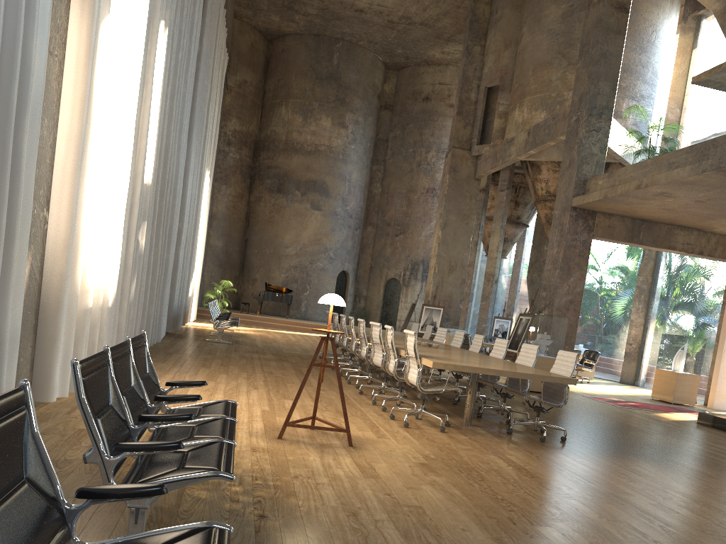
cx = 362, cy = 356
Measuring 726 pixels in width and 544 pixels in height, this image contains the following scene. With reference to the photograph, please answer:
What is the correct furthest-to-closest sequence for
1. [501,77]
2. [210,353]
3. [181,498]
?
[501,77] > [210,353] > [181,498]

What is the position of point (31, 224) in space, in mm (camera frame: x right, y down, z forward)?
(-2440, -967, 4587)

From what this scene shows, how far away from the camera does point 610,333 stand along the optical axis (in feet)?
125

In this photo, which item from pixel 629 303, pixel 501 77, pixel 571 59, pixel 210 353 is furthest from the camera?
pixel 629 303

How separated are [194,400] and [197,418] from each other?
151mm

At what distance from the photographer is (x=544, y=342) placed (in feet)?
92.4

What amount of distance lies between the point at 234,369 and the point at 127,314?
208 cm

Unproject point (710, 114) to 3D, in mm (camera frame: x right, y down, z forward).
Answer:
(12858, -8948, 23037)

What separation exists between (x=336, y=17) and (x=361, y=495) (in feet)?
75.7

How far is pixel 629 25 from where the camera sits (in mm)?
15612

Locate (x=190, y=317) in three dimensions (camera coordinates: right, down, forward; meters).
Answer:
(-4.89, -1.09, 17.66)

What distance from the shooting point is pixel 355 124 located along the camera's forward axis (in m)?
25.4

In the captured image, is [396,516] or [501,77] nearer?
[396,516]

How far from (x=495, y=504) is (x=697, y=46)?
40.7 m

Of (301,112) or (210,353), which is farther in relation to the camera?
(301,112)

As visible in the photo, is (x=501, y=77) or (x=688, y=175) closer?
(x=688, y=175)

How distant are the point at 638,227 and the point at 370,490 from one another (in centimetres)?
1138

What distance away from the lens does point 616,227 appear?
13150 millimetres

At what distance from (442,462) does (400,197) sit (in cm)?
2267

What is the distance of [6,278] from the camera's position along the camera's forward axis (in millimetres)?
3749

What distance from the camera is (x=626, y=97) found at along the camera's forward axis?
15.8 metres

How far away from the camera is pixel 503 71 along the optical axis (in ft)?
61.4

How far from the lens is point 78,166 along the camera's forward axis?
4.98 m
